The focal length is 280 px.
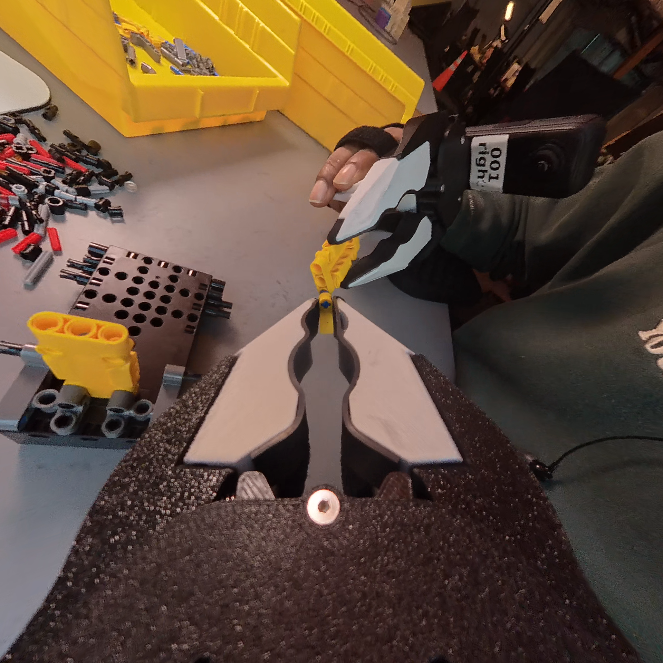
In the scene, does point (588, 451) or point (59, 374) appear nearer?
point (59, 374)

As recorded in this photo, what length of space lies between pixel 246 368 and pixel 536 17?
501.9 centimetres

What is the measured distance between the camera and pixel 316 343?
0.228m

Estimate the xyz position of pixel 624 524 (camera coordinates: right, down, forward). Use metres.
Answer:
(0.164, 0.108, 0.156)

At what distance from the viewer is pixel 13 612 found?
101 mm

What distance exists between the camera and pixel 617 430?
0.580 ft

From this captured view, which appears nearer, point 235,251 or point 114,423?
point 114,423

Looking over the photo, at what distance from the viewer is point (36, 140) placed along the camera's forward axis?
7.74 inches

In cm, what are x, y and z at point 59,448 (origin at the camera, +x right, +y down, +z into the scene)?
(-12.5, 5.3, 12.7)

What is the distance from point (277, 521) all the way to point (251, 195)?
0.293 m

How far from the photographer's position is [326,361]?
22.3 centimetres

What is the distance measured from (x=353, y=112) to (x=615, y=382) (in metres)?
0.394

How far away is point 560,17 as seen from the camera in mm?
4060

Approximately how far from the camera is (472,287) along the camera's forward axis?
0.377 meters

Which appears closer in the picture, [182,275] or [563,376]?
[182,275]

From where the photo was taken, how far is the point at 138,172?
226mm

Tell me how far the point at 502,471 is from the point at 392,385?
33 millimetres

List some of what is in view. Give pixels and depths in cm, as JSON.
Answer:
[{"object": "small yellow connector", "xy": [325, 315], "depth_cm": 14.9}, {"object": "dark green sleeve", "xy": [538, 229], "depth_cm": 33.5}, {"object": "desk", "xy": [222, 201], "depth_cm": 25.6}]
